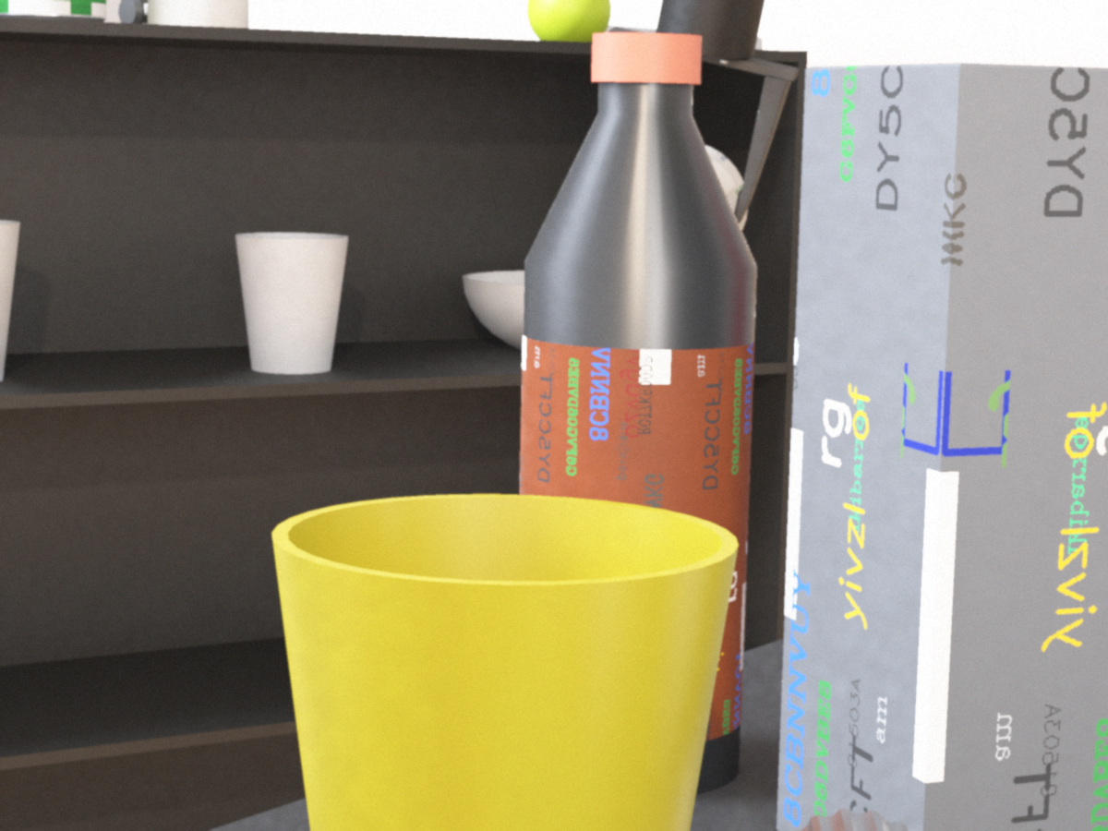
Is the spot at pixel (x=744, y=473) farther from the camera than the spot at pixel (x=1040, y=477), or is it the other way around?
spot at pixel (x=744, y=473)

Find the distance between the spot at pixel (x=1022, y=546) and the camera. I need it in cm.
50.0

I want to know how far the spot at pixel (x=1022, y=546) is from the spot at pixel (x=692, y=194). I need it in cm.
14.3

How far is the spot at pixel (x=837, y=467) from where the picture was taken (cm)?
53.5

